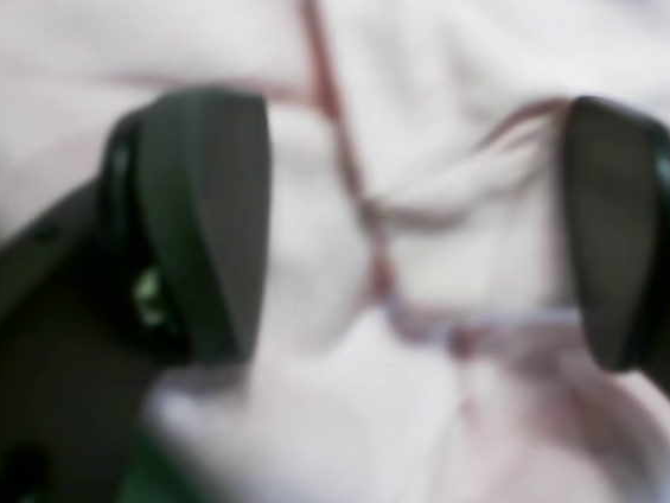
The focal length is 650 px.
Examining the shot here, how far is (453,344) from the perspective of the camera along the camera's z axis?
0.429ft

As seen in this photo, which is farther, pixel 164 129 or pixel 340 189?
pixel 340 189

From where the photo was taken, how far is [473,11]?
0.407 ft

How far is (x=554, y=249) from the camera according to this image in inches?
4.88

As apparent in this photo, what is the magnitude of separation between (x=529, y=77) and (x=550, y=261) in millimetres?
36

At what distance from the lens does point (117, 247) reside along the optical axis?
8.3cm

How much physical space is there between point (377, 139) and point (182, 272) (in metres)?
0.050

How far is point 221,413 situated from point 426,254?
0.047m

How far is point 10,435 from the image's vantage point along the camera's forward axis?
0.071m

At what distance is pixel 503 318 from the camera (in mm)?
126

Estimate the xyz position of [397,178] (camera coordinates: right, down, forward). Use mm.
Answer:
(12, -14, 121)

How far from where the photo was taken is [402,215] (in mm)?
123

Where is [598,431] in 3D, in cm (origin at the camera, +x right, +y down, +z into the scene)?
(5.3, 3.6, 12.8)

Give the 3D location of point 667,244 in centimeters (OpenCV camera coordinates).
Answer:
(4.2, -0.1, 7.8)

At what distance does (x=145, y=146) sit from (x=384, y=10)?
0.063m

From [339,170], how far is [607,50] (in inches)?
2.44

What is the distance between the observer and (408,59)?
0.123m

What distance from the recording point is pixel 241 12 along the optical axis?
0.123m

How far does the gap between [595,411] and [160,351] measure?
3.35 inches

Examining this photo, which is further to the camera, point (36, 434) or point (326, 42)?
point (326, 42)
